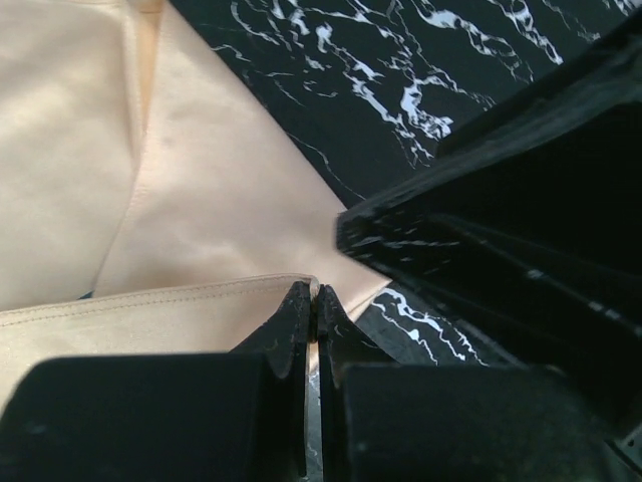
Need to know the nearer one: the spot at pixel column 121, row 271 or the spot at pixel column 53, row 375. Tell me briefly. The spot at pixel column 53, row 375 is closest.
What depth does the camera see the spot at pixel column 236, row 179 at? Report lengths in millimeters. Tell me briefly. 242 mm, roughly.
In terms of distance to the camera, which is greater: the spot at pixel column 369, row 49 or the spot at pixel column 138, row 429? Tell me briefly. I think the spot at pixel column 369, row 49.
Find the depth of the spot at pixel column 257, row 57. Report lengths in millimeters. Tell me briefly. 261 mm or so.
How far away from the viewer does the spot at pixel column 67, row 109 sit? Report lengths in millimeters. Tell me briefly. Somewhere near 225 mm.
